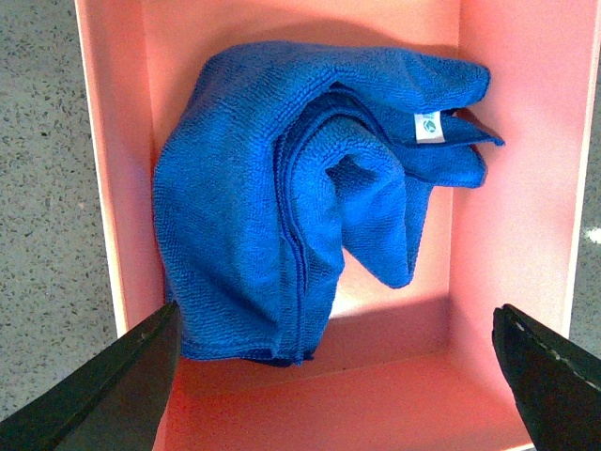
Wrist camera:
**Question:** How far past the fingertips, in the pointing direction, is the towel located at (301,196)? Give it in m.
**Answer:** about 0.108 m

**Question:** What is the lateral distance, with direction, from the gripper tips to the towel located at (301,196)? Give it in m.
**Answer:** left by 0.008 m

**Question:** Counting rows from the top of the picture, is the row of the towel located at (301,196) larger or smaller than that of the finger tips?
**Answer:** smaller

